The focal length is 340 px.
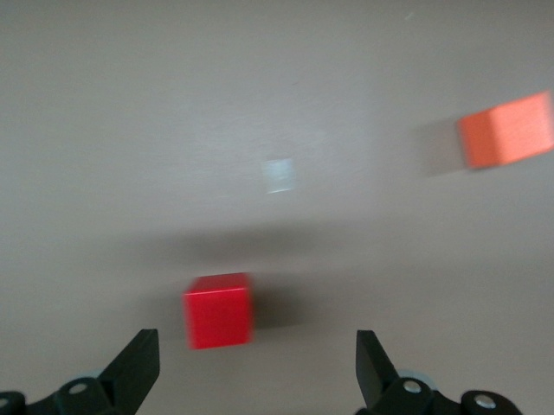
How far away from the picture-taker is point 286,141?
31.6 centimetres

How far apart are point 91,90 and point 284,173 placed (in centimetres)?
19.0

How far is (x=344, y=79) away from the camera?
0.317 metres

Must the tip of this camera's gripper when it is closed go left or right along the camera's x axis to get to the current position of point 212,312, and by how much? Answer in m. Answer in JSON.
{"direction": "left", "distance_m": 0.044}

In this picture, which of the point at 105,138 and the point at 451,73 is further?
the point at 451,73

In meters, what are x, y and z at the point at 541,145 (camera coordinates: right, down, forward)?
(0.223, -0.056, 0.283)

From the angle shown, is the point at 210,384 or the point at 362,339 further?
the point at 210,384

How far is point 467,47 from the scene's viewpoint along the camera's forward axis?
1.061 ft

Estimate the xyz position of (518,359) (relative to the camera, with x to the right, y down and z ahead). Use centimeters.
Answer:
(24.9, 15.4, 34.6)

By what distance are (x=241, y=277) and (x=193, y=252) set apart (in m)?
0.053

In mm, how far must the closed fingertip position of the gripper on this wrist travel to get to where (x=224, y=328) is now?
120

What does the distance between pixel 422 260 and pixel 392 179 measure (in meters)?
0.087

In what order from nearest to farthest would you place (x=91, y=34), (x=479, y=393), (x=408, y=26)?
(x=479, y=393) < (x=91, y=34) < (x=408, y=26)

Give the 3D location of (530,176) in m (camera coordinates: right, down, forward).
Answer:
(0.253, -0.035, 0.336)

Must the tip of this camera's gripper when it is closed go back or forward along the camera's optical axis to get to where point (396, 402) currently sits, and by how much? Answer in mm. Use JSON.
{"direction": "back", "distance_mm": 67}

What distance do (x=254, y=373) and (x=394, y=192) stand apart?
224mm

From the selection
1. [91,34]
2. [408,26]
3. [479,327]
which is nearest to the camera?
[91,34]

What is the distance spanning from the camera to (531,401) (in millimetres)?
350

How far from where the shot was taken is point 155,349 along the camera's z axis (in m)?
0.147

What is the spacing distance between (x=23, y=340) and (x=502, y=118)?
0.470 meters

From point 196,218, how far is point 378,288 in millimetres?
190

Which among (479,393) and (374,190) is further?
(374,190)

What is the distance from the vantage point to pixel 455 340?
34.0cm

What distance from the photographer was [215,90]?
30.8 centimetres

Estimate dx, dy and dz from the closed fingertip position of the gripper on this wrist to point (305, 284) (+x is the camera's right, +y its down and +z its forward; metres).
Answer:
(0.035, 0.009, 0.161)

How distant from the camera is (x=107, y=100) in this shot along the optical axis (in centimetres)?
30.2

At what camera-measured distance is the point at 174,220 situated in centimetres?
31.3
